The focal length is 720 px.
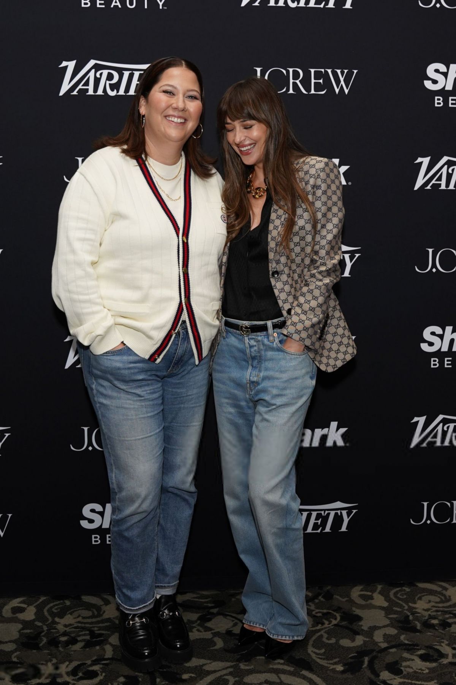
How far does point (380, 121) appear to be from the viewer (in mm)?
2703

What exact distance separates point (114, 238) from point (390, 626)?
1.70 meters

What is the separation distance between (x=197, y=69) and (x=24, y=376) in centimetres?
131

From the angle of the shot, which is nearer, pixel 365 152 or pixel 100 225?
pixel 100 225

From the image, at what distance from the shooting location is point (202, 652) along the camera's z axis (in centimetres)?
248

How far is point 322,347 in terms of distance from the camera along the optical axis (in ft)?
7.75

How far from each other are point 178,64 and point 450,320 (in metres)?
1.45

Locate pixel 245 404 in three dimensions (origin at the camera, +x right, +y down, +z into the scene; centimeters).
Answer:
(6, 20, 238)

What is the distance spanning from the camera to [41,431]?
2.81 m

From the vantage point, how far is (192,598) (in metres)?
2.87

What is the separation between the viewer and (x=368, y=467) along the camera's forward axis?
2939 millimetres

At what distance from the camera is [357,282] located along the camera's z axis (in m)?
2.81

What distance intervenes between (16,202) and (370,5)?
1.49 metres

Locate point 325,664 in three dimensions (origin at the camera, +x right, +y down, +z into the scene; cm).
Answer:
(32, 107, 240)

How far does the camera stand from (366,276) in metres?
2.81

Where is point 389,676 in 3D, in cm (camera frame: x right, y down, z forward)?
(53, 108, 233)

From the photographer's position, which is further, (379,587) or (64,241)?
(379,587)

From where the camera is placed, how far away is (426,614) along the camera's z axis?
2699 millimetres

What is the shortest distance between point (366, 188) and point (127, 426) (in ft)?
4.24

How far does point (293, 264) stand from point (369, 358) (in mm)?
800

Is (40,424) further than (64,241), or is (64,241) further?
(40,424)
